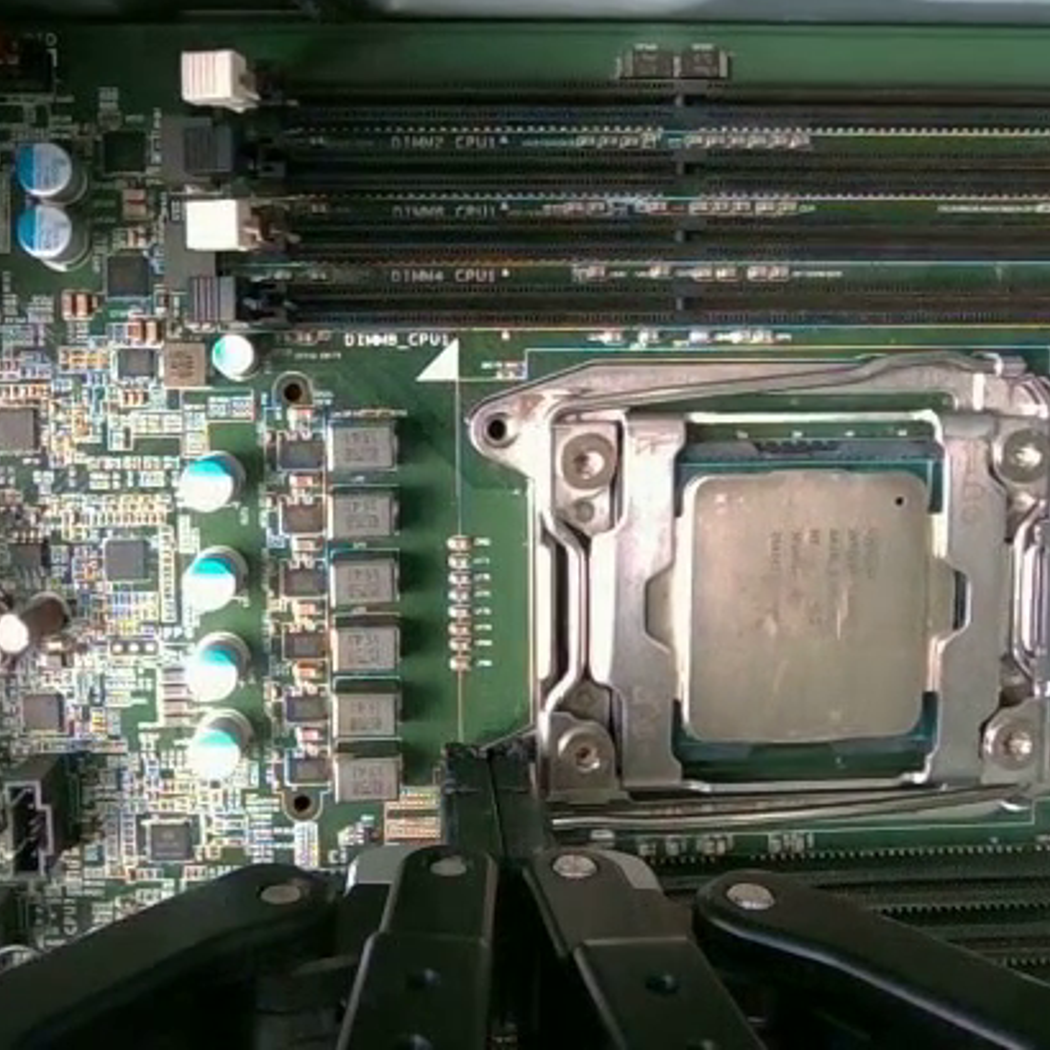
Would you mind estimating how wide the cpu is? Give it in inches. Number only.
1.5
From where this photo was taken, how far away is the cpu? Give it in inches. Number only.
6.2
